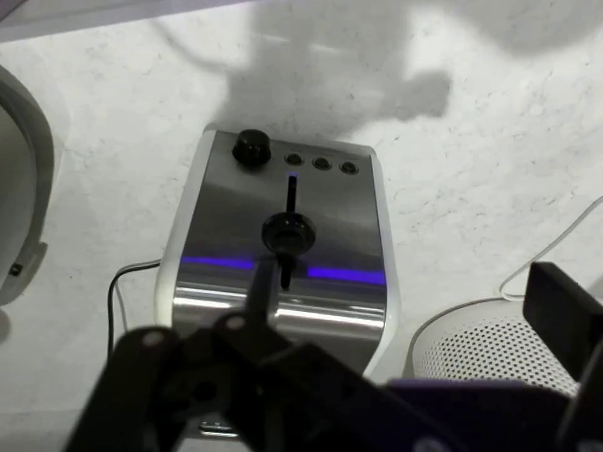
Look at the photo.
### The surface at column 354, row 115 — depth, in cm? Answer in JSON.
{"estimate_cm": 38.9}

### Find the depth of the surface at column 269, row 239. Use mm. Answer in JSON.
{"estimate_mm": 272}

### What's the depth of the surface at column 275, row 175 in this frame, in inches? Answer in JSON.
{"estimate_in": 13.6}

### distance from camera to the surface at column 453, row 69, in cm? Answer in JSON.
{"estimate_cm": 35.7}

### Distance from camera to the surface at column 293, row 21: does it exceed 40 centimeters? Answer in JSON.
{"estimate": false}

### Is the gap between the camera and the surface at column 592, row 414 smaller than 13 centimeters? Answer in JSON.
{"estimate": true}

